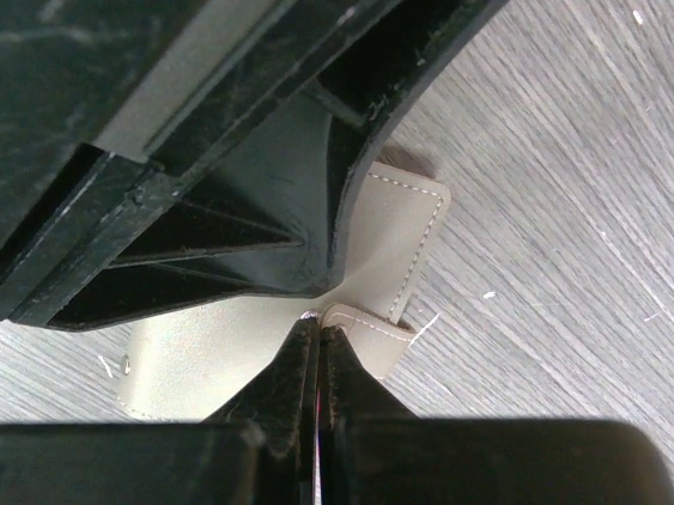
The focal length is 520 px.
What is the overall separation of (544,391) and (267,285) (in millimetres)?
131

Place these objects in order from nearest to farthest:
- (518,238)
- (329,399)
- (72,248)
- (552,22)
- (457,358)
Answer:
(72,248) < (329,399) < (552,22) < (518,238) < (457,358)

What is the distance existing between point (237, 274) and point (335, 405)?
0.150 feet

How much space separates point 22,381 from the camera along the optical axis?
0.595ft

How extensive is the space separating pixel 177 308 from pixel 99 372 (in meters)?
0.095

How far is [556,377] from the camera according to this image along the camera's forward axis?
7.80 inches

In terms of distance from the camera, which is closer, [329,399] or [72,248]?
[72,248]

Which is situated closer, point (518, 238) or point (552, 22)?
point (552, 22)

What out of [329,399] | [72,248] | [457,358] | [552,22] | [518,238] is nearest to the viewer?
[72,248]

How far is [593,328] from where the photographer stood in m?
0.188

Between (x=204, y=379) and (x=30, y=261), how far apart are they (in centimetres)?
10.9

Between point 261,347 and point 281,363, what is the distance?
57mm

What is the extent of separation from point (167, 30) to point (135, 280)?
75 mm

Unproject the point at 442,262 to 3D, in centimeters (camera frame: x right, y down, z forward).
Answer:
(3.5, 0.3, 17.2)

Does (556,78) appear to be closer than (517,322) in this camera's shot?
Yes

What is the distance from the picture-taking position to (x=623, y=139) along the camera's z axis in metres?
0.157

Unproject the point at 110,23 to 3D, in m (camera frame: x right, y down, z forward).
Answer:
(-0.014, -0.014, 0.032)

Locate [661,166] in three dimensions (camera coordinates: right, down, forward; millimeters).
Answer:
(100, -26, 162)

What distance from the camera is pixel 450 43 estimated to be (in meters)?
0.054

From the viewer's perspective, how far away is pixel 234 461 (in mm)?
33

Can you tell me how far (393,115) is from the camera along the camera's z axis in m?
0.064

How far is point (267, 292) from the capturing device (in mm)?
129

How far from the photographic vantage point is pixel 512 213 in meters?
0.165
